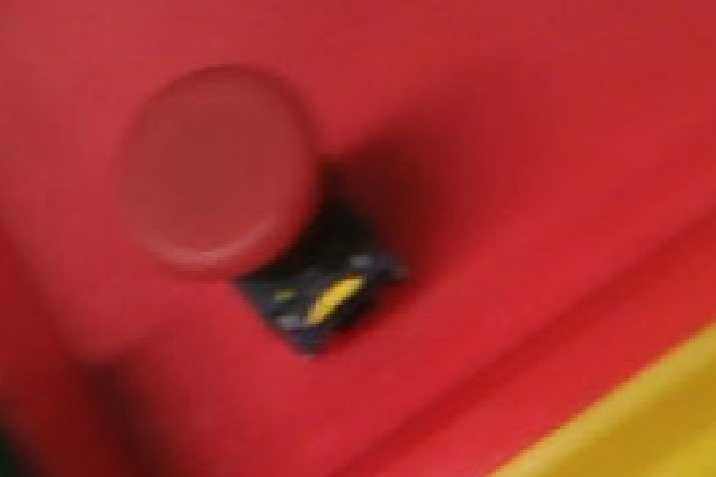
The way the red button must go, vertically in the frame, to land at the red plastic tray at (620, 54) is up.
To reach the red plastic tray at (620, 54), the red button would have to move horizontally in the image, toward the right.
